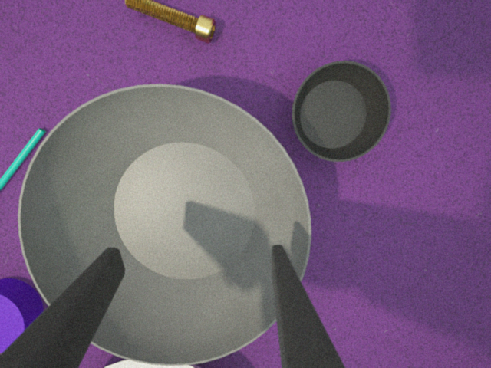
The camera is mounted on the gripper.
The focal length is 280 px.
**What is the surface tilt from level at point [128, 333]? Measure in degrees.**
68°

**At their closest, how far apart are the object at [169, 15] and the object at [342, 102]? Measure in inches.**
2 in

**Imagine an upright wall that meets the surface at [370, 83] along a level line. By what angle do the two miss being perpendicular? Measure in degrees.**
69°

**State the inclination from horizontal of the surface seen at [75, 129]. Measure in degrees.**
71°

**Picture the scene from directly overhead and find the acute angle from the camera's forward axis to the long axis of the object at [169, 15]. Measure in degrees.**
72°

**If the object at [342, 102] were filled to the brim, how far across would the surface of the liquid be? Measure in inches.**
2 in

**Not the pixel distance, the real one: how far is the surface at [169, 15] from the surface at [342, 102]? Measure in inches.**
4 in

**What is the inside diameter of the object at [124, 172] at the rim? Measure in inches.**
5 in

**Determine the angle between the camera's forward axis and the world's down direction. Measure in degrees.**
9°

